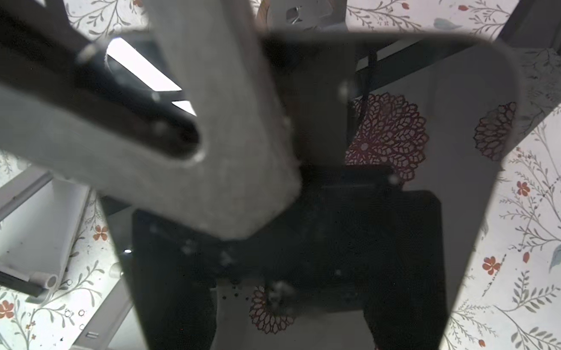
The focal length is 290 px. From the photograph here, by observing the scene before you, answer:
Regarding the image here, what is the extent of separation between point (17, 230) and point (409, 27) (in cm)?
43.5

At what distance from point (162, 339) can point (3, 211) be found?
0.822ft

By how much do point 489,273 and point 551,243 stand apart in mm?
71

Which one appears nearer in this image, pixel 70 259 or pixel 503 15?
pixel 70 259

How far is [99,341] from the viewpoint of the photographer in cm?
20.7

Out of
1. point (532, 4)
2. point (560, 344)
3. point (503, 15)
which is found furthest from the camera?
point (503, 15)

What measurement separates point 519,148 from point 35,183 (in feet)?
1.51

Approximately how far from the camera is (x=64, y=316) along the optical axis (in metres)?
0.27

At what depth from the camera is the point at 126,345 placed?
0.26 m

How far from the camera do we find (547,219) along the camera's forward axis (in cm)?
27.0

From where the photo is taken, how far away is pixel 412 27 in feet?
1.02

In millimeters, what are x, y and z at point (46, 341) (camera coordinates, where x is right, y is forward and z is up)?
(-213, 271, -144)

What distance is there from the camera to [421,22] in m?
0.31

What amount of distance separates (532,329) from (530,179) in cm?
13.7

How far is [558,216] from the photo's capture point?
0.887 feet

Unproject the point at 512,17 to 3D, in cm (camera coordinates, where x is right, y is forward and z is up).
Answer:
(11.4, 13.6, 7.2)

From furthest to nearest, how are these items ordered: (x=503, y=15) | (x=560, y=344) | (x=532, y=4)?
(x=503, y=15) → (x=560, y=344) → (x=532, y=4)

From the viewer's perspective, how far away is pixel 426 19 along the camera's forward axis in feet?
1.02

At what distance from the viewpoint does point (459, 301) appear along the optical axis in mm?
261

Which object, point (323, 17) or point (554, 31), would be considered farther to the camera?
point (323, 17)

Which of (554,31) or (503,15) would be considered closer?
(554,31)

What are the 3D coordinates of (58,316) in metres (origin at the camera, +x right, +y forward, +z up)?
(-0.205, 0.275, -0.123)

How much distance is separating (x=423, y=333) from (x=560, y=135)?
34.0 cm
